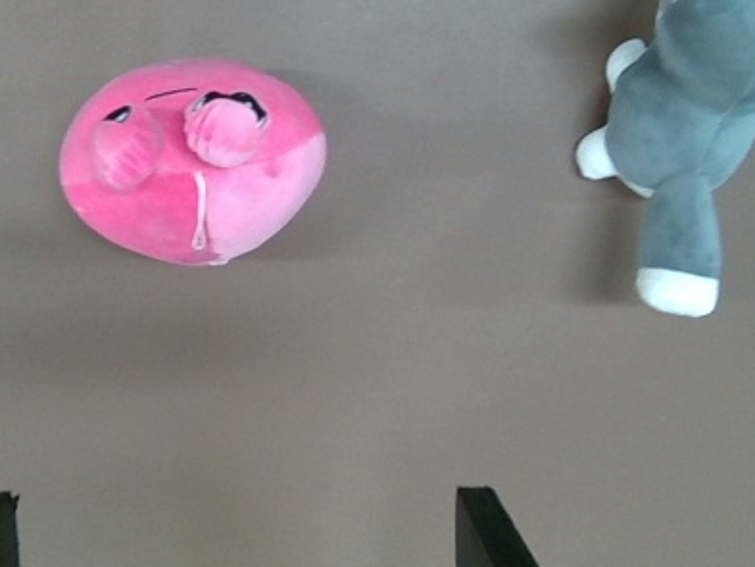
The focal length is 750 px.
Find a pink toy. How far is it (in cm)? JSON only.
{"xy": [191, 156], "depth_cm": 46.9}
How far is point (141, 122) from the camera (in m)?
0.44
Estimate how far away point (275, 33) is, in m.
0.60
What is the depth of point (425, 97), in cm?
60.5
